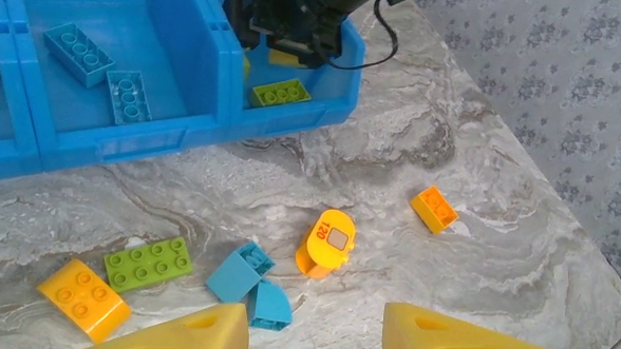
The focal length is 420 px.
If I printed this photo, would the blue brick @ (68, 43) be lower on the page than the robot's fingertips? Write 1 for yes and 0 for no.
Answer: 0.
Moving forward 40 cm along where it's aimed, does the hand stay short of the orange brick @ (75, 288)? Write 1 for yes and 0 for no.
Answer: 0
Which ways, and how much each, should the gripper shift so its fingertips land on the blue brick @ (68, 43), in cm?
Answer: Using the gripper's own axes, the move from the fingertips to the blue brick @ (68, 43) is 23.7 cm to the left, 1.2 cm up and 33.7 cm forward.
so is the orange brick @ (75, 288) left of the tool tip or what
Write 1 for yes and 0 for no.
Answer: 1
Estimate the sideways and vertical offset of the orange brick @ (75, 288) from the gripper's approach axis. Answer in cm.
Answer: To center the orange brick @ (75, 288) on the tool axis, the gripper moves 17.2 cm to the left and 13.3 cm down.
